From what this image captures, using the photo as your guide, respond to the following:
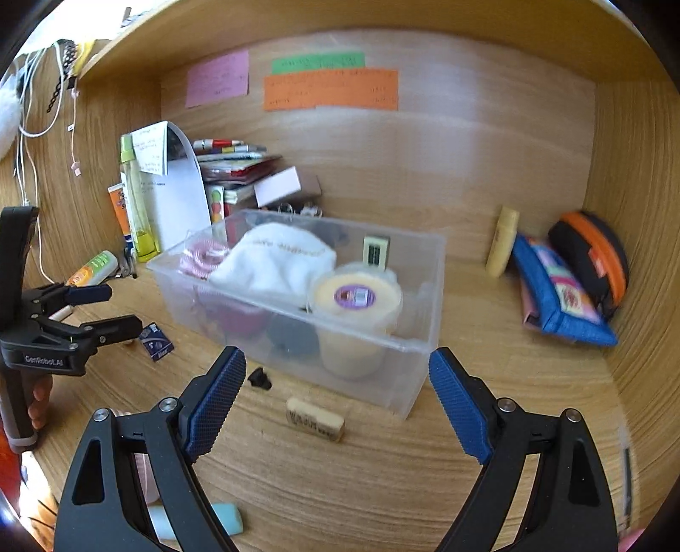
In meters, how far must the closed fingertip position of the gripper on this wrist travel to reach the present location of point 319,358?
0.041

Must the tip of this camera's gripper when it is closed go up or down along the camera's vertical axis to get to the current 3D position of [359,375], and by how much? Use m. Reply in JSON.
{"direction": "down", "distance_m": 0.023}

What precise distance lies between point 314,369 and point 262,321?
0.050 m

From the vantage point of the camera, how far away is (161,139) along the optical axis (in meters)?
0.217

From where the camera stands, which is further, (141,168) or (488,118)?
(141,168)

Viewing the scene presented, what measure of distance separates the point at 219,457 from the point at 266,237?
0.557 feet

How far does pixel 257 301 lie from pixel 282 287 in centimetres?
3.2

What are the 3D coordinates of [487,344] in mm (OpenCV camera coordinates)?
(149, 62, 222)

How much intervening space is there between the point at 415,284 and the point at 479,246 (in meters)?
0.159

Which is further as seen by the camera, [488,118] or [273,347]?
[488,118]

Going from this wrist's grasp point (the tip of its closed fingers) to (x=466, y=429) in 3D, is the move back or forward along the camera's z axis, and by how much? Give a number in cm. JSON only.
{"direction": "back", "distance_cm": 6.2}

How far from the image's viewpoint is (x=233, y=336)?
20.4 cm

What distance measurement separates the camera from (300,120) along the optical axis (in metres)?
0.335

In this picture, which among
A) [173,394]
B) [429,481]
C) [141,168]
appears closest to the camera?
[429,481]

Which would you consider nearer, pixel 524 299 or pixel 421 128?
pixel 524 299

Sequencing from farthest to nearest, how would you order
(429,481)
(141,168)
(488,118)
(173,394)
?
1. (141,168)
2. (488,118)
3. (173,394)
4. (429,481)

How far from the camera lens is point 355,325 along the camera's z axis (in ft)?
0.468

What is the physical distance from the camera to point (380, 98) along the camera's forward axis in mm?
289

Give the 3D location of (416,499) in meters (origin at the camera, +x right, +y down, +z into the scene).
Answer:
(0.049, 0.132, 0.112)

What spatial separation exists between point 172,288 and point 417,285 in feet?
0.816

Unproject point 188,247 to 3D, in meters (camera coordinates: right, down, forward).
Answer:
(-0.150, -0.035, 0.238)

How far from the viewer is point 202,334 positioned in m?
0.228

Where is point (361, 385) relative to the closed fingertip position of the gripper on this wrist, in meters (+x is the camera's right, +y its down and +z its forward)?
(0.016, 0.032, 0.036)

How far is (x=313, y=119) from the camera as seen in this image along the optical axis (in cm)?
33.0

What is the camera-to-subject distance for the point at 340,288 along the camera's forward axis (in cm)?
18.6

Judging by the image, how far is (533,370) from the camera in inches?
7.42

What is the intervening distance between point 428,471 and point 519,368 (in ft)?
0.449
